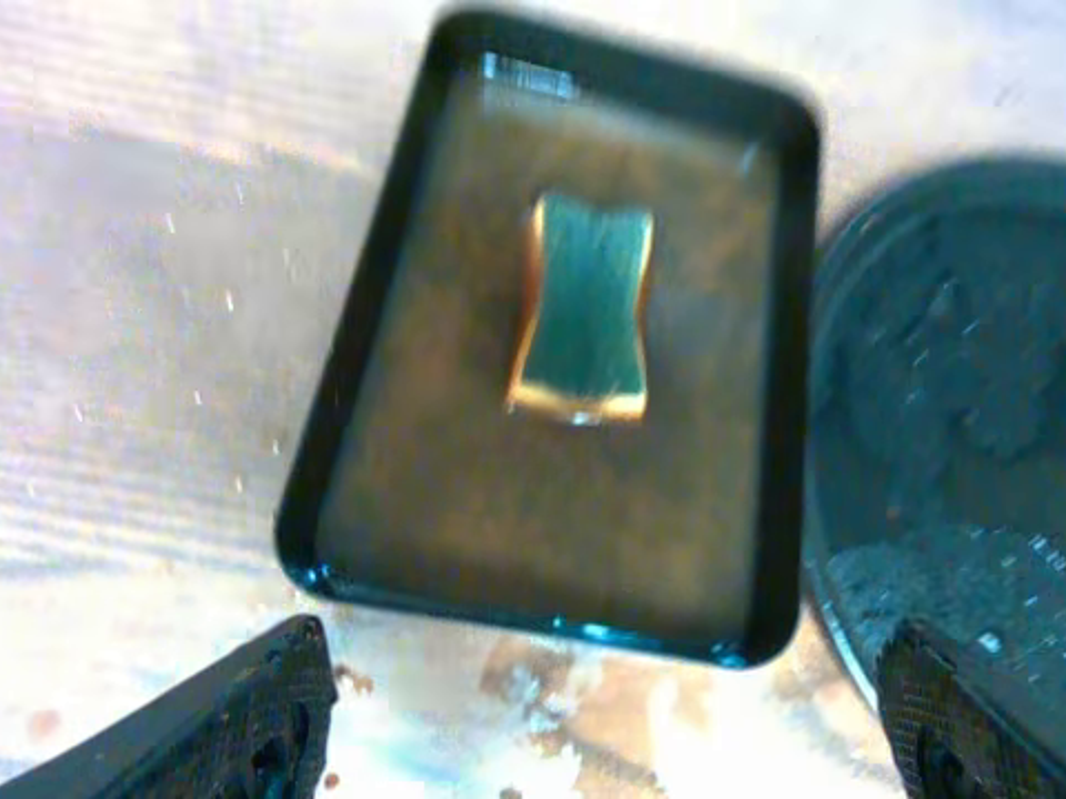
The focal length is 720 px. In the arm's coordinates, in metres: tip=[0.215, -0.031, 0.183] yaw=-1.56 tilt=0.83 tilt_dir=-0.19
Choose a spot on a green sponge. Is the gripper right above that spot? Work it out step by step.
Green sponge: at (585, 307)
Going straight down, the gripper lands at: (497, 661)
Gap right in the picture ≈ 0.024 m
Gap up in the picture ≈ 0.137 m
Picture right, in the arm's axes = (cos(yaw), sin(yaw)) = (cos(-1.56), sin(-1.56)) = (0.011, -1.000)
Picture up, in the arm's axes = (-sin(yaw), cos(yaw)) = (1.000, 0.011)
Move = gap right * picture right + gap up * picture up = 0.024 * (0.011, -1.000) + 0.137 * (1.000, 0.011) = (0.137, -0.022) m
Target = tip + move = (0.215, -0.031) + (0.137, -0.022) = (0.352, -0.053) m
Length of the move = sqrt(0.137^2 + (-0.022)^2) = 0.139 m
Lined up (within 0.02 m)? 0.139 >= 0.02, so no
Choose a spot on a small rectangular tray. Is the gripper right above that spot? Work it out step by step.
Small rectangular tray: at (360, 422)
Going straight down, the gripper lands at: (497, 661)
Gap right in the picture ≈ -0.060 m
Gap up in the picture ≈ 0.090 m
Picture right, in the arm's axes = (cos(yaw), sin(yaw)) = (cos(-1.56), sin(-1.56)) = (0.011, -1.000)
Picture up, in the arm's axes = (-sin(yaw), cos(yaw)) = (1.000, 0.011)
Move = gap right * picture right + gap up * picture up = -0.060 * (0.011, -1.000) + 0.090 * (1.000, 0.011) = (0.089, 0.061) m
Target = tip + move = (0.215, -0.031) + (0.089, 0.061) = (0.304, 0.030) m
Length of the move = sqrt(0.089^2 + 0.061^2) = 0.108 m
Lined up (within 0.02 m)? 0.108 >= 0.02, so no
